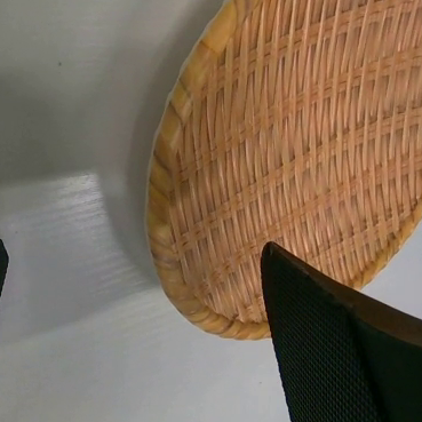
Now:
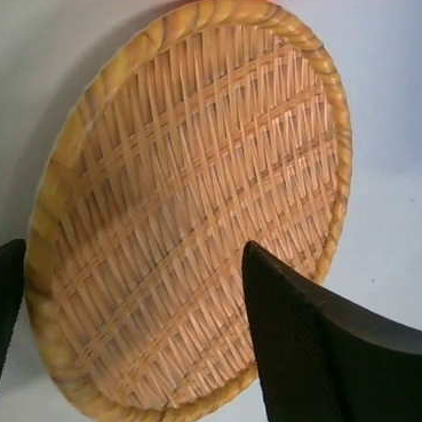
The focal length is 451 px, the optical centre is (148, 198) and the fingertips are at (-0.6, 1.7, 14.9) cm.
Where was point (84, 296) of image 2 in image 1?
[192, 187]
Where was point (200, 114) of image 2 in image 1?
[330, 41]
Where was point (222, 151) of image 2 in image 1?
[340, 85]
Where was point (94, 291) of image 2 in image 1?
[201, 185]
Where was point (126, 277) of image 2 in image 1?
[228, 183]
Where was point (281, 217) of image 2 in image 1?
[378, 169]
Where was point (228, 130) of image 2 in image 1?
[350, 65]
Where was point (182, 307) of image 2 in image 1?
[268, 229]
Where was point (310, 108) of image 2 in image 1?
out of view
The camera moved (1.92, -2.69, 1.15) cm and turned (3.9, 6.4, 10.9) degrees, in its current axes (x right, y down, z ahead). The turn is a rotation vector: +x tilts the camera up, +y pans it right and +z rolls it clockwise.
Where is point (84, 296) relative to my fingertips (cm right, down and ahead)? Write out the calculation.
In image 1: (192, 187)
Lens distortion: small
With the camera's turn undone = (192, 187) rotated by (-3.9, -6.4, -10.9) degrees = (142, 214)
Parallax in y = 214 - 296 = -82 px
Pixels from centre = 214 - 198 = 16 px
Depth = (focal length * move down - pixels from centre * move ahead) / parallax = (451 * (-2.69) - 16 * 1.15) / (-82) = (-1213.19 - 18.4) / (-82) = -1231.59 / (-82) = 15.0 cm
Right of the camera = (x - centre x) * depth / focal length = (84 - 148) * 15.0 / 451 = -2.1 cm
Down from the camera = (y - centre y) * depth / focal length = (296 - 198) * 15.0 / 451 = 3.3 cm
From the fingertips = (right, down, depth) - fingertips = (-2.1, 3.3, 15.0) - (-0.6, 1.7, 14.9) = (-1.5, 1.6, 0.1) cm
Is that point where the fingertips would close? maybe
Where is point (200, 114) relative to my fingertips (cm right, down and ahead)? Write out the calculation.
In image 1: (330, 41)
Lens distortion: small
With the camera's turn undone = (330, 41) rotated by (-3.9, -6.4, -10.9) degrees = (243, 54)
Parallax in y = 54 - 114 = -60 px
Pixels from centre = 54 - 198 = -144 px
Depth = (focal length * move down - pixels from centre * move ahead) / parallax = (451 * (-2.69) - (-144) * 1.15) / (-60) = (-1213.19 - (-165.6)) / (-60) = -1047.59 / (-60) = 17.5 cm
Right of the camera = (x - centre x) * depth / focal length = (200 - 148) * 17.5 / 451 = 2.0 cm
Down from the camera = (y - centre y) * depth / focal length = (114 - 198) * 17.5 / 451 = -3.3 cm
From the fingertips = (right, down, depth) - fingertips = (2.0, -3.3, 17.5) - (-0.6, 1.7, 14.9) = (2.6, -5.0, 2.6) cm
Is that point where the fingertips would close? no
